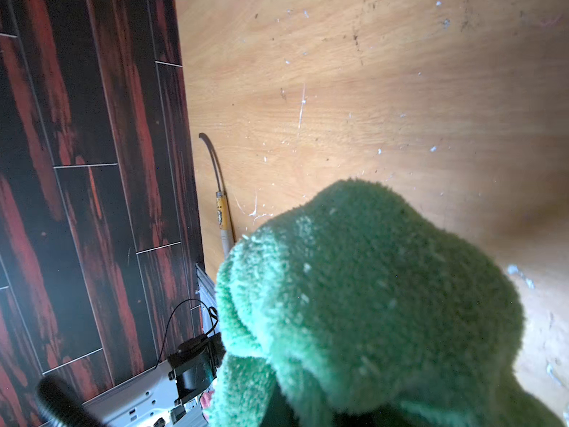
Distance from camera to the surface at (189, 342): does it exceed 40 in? Nope
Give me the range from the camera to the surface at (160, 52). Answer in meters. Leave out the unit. 0.642
